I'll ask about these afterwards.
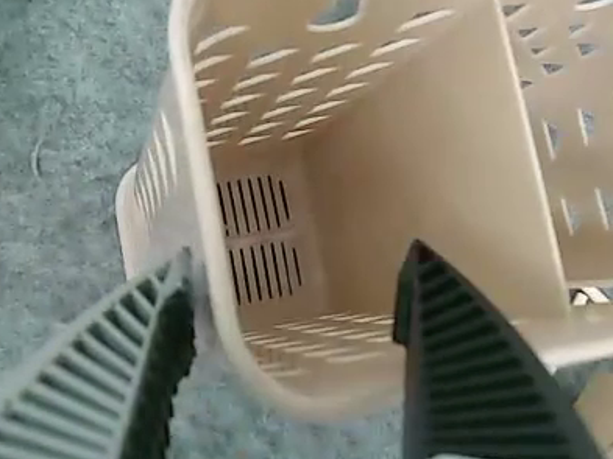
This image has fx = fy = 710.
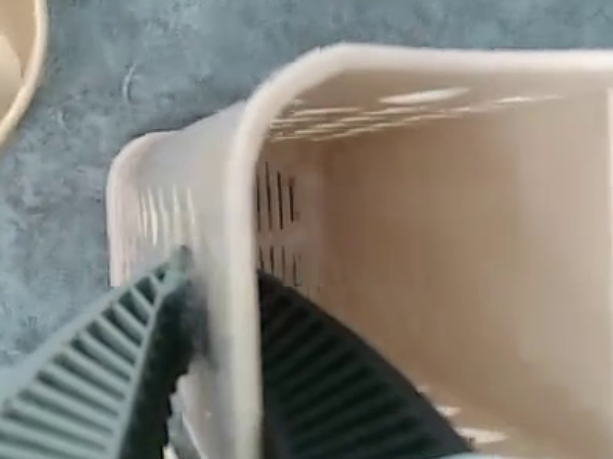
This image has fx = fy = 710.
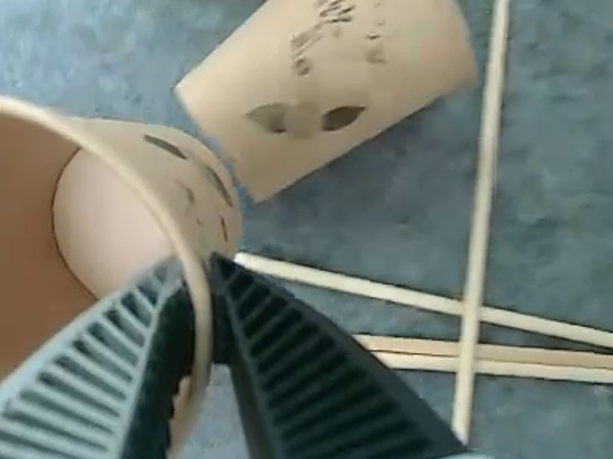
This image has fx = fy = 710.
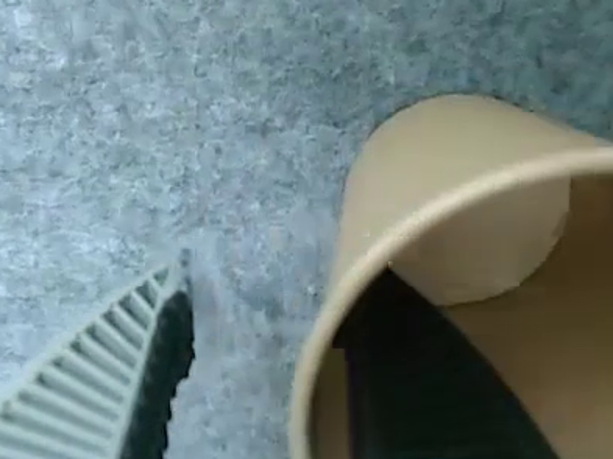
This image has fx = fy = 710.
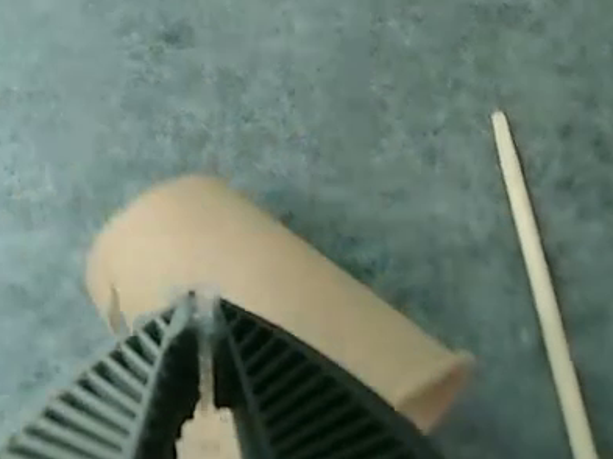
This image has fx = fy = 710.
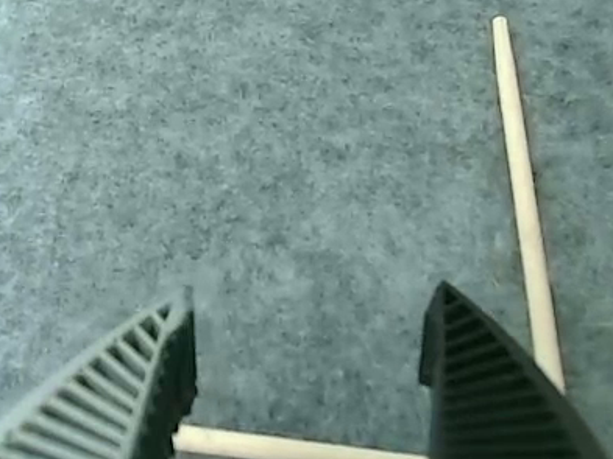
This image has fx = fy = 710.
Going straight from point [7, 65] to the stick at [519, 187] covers 15.9 centimetres.
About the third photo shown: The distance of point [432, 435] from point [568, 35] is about 25.6 centimetres.
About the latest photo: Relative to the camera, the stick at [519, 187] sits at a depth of 20.8 centimetres.
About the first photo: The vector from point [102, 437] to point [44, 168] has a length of 18.2 centimetres.
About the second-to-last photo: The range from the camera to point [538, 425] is 20.6 centimetres.
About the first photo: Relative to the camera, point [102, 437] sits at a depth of 8.9 centimetres.
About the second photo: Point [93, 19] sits 22.6 centimetres from the camera.
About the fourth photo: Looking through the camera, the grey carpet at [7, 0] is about 16.6 centimetres away.
